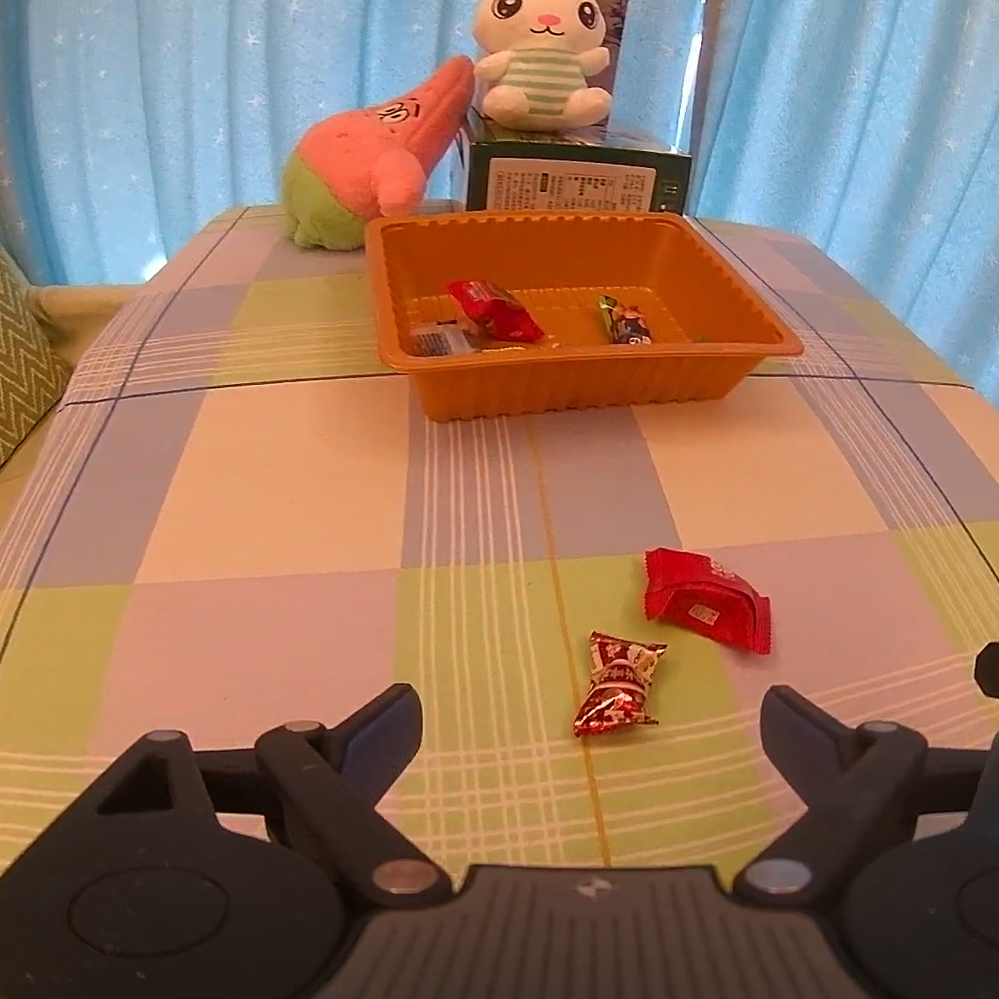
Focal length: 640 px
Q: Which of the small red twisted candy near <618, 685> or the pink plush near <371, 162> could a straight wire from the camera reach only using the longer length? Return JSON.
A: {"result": "the pink plush"}
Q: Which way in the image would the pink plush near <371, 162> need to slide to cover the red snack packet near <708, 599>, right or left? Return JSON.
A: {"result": "right"}
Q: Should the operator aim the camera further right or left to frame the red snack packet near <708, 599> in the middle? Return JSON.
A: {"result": "right"}
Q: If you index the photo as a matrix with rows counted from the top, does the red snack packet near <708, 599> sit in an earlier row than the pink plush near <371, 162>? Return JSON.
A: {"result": "no"}
